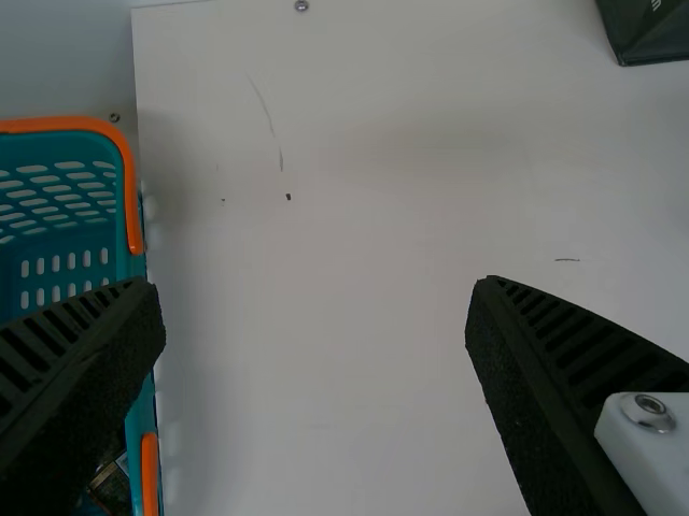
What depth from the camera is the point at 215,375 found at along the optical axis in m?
0.341

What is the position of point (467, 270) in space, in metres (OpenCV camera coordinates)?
(0.108, 0.017, 0.370)

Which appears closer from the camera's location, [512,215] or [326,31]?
[512,215]

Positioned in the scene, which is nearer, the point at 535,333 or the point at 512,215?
the point at 535,333

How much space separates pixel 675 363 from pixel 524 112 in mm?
385

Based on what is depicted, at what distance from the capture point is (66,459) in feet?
0.242

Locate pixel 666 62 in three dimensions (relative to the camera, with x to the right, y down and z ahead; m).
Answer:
(0.326, -0.191, 0.421)

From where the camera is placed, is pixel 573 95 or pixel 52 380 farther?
pixel 573 95

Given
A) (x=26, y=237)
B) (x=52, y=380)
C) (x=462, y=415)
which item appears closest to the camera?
(x=52, y=380)

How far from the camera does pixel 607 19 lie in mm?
419

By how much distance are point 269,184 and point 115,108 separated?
0.315 m

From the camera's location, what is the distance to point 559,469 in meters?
0.068

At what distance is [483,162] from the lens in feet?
1.296

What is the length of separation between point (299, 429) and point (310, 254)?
0.472ft

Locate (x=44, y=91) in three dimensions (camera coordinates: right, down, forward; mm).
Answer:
(-362, -193, 502)

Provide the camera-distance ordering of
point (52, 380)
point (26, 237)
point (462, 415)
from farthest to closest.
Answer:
point (26, 237) > point (462, 415) > point (52, 380)

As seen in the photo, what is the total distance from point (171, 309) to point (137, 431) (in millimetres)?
108

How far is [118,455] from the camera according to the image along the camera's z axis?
38.8 centimetres

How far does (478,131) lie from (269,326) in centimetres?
26.6

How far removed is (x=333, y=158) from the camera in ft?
1.283

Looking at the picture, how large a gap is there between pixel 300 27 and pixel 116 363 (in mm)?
420

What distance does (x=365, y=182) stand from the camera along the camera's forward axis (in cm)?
38.6

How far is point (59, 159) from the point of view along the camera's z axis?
374 millimetres
